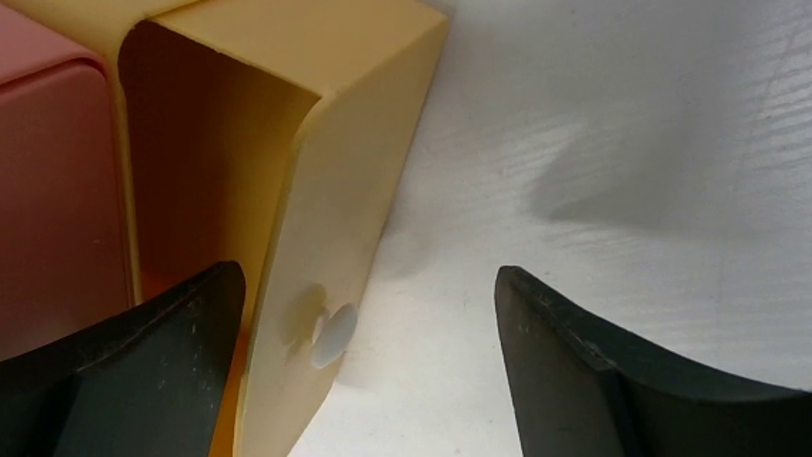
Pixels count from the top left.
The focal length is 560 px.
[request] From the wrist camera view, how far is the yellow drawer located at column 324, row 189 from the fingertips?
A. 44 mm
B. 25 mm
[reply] A. 44 mm
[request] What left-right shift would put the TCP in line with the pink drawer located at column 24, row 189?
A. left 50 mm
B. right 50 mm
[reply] A. left 50 mm
